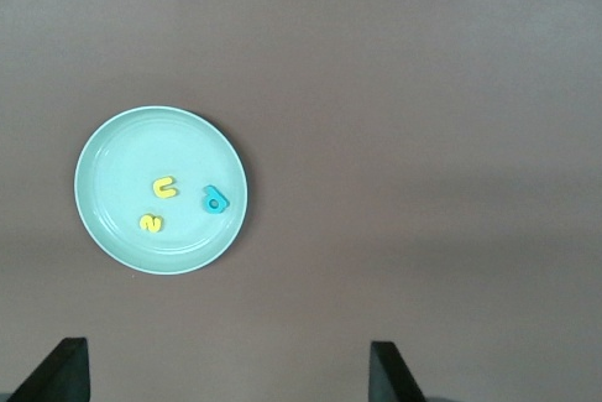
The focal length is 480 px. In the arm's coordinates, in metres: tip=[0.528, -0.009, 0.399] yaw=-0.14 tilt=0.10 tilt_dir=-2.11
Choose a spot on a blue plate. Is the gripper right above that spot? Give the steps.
Blue plate: pixel (151, 144)
Where the gripper would land: (265, 157)
Error right in the picture ≈ -0.132 m
Error up in the picture ≈ 0.017 m
Picture right, in the arm's axes = (cos(yaw), sin(yaw)) = (cos(-0.14), sin(-0.14)) = (0.990, -0.140)
Picture up, in the arm's axes = (-sin(yaw), cos(yaw)) = (0.140, 0.990)
Move = error right · picture right + error up · picture up = -0.132 · (0.990, -0.140) + 0.017 · (0.140, 0.990) = (-0.128, 0.035) m
Target = tip + move = (0.528, -0.009) + (-0.128, 0.035) = (0.400, 0.026) m
Length of the move = √((-0.128)² + 0.035²) = 0.133 m
Lined up (within 0.02 m)? 0.133 ≥ 0.02, so no
